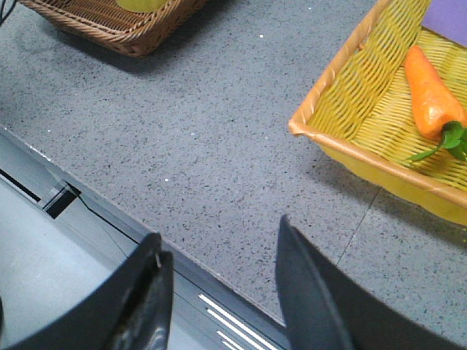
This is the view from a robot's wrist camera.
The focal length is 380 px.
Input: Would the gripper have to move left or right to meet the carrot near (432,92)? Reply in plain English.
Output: Aligning the TCP with the carrot near (432,92) requires a shift to the right.
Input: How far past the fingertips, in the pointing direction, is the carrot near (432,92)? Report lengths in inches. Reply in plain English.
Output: The forward distance from the fingertips along the gripper's pointing direction to the carrot near (432,92) is 9.9 inches.
